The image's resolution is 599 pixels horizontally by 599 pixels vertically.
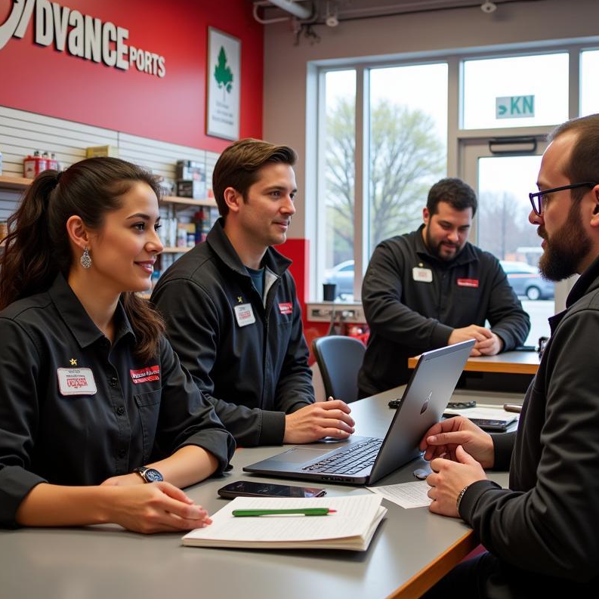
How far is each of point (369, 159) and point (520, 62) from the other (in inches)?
61.9

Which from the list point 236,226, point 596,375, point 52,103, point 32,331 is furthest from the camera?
point 52,103

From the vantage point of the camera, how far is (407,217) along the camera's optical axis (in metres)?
7.33

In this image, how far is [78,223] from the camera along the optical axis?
6.26 feet

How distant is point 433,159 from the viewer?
7.21 m

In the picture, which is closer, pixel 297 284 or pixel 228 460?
pixel 228 460

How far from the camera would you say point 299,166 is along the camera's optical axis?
7475mm

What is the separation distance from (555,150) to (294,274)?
5750 millimetres

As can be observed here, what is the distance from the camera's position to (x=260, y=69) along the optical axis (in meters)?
7.56

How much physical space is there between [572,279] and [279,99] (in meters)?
3.15

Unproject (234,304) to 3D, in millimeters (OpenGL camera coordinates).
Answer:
(-210, -17, -2619)

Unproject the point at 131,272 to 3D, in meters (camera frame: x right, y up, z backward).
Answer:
(-0.40, 0.06, -1.90)

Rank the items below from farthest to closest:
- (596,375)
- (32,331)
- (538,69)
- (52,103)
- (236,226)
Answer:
(538,69)
(52,103)
(236,226)
(32,331)
(596,375)

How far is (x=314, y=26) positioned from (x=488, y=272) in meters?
4.00

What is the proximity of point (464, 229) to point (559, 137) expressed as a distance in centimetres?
256

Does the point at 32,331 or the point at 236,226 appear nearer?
the point at 32,331

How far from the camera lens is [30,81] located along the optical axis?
488 cm

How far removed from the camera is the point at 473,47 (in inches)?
268

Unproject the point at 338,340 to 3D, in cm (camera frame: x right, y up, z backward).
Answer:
(19, -20, -387)

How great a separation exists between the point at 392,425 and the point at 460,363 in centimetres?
46

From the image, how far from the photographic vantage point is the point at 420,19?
6981mm

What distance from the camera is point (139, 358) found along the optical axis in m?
1.93

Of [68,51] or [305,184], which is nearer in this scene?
[68,51]
